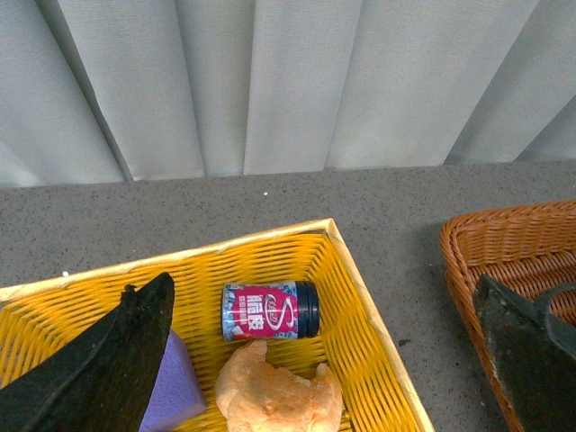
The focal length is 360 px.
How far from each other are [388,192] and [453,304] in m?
0.15

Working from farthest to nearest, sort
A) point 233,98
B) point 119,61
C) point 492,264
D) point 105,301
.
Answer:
1. point 492,264
2. point 233,98
3. point 105,301
4. point 119,61

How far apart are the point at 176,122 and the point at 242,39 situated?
99 mm

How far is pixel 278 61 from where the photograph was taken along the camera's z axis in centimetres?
29.0

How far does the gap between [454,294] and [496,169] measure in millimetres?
230

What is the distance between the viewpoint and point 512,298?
0.09m

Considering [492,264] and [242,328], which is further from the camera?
[492,264]

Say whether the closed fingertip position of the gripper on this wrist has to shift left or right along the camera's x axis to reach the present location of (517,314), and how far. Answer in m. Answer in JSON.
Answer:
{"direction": "right", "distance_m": 0.043}

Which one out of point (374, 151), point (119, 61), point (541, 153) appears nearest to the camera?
point (119, 61)

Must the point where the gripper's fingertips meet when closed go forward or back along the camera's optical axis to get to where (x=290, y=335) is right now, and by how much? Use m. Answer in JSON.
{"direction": "forward", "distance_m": 0.187}

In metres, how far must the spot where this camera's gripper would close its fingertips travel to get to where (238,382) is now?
0.19

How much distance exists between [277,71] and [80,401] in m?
0.29

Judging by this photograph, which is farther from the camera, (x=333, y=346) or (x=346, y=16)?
(x=333, y=346)

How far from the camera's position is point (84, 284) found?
27.6cm

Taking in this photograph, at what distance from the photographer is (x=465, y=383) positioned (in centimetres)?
31.8

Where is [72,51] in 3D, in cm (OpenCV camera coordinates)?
(-17.1, -13.5, 28.3)

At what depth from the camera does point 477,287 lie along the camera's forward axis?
100 mm

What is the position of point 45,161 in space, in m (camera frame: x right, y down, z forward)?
(-0.249, -0.062, 0.365)

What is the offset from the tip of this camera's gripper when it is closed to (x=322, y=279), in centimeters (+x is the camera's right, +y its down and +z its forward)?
(2.1, 3.4, 22.3)

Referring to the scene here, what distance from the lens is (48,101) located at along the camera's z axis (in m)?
0.30

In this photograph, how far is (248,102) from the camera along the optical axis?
0.34 metres

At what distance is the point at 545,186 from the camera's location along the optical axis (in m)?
0.47

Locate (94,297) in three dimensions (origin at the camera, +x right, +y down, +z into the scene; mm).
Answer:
(-154, 61, 285)

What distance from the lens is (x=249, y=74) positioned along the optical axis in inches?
12.60

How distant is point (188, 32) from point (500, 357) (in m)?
0.29

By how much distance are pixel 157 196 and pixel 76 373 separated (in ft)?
1.16
